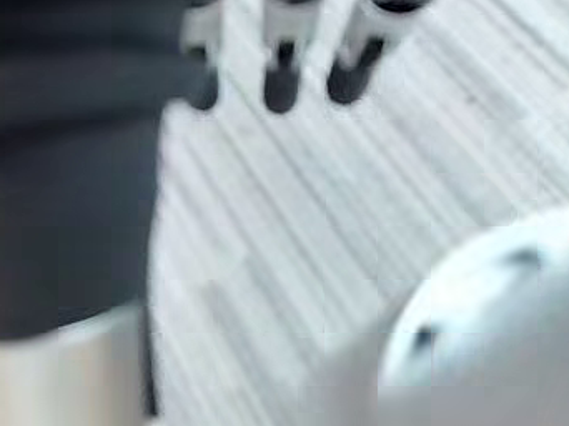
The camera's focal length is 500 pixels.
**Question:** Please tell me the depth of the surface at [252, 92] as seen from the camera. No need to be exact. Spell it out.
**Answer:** six hundred sixty millimetres

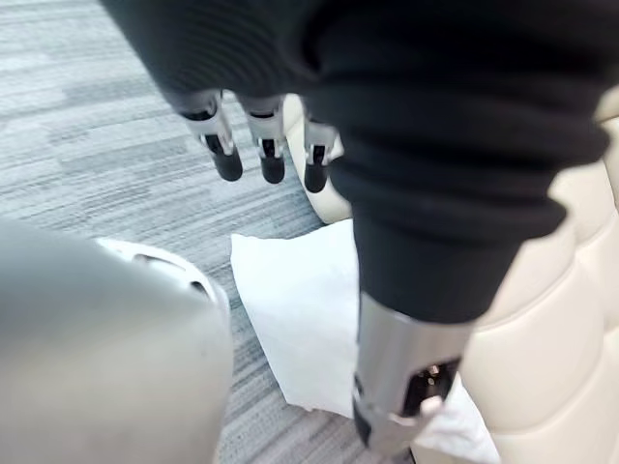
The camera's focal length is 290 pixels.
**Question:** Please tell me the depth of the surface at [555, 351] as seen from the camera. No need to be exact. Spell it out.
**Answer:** three hundred seventy-eight millimetres

